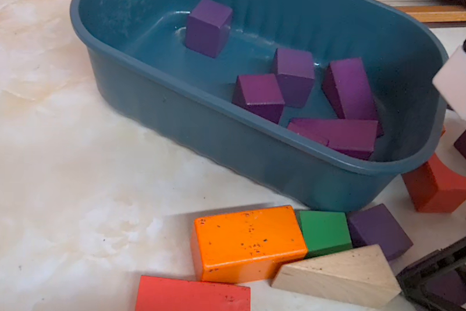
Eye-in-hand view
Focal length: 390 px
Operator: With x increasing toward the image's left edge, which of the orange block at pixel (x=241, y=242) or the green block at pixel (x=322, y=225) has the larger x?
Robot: The orange block.
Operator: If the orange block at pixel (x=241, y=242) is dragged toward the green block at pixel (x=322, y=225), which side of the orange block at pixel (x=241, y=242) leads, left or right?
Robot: Right.
